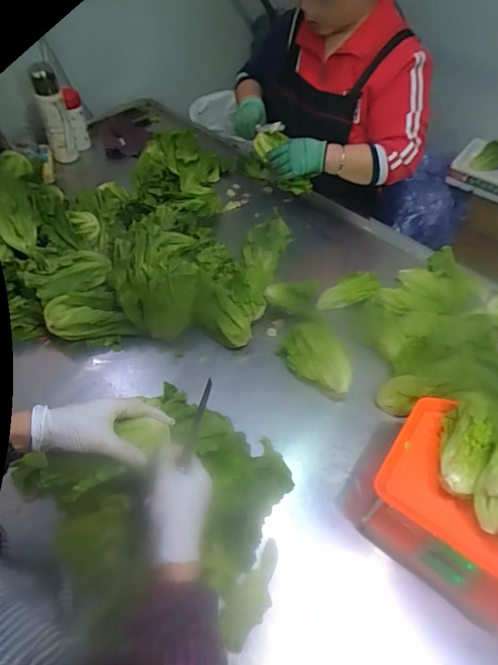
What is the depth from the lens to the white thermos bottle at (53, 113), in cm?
111.6
